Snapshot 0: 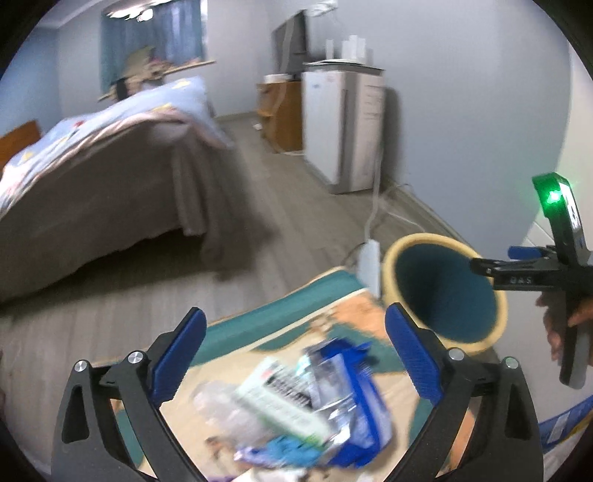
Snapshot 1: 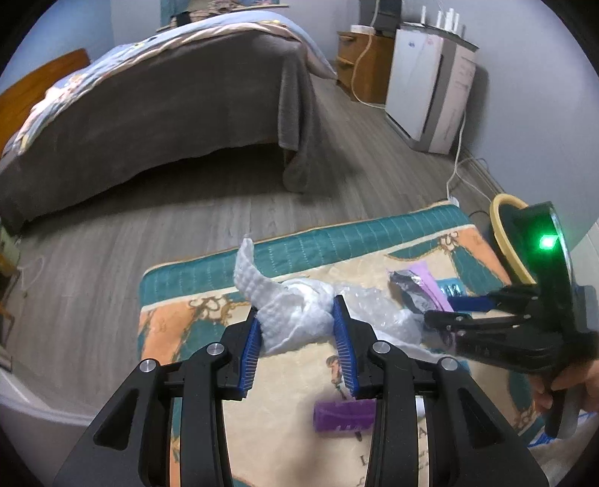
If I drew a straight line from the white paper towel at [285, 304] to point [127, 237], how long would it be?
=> 72.8 cm
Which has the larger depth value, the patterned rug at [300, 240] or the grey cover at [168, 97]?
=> the grey cover
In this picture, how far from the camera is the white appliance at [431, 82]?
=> 63.7 cm
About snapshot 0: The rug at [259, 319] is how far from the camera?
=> 30.7 cm
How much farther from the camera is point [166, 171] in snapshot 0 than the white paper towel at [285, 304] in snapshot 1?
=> 40.2 cm
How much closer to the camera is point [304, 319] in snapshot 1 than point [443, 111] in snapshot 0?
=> 47.2 cm
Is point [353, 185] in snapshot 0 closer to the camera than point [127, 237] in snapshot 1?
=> nope
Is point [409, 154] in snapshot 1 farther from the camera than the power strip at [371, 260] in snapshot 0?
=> yep
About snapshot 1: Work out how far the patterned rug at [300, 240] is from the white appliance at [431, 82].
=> 89.4 cm
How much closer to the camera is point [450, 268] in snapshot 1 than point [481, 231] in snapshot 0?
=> 32.1 cm
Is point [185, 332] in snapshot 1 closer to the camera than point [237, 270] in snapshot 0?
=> yep
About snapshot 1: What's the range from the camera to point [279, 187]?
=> 71.1 cm
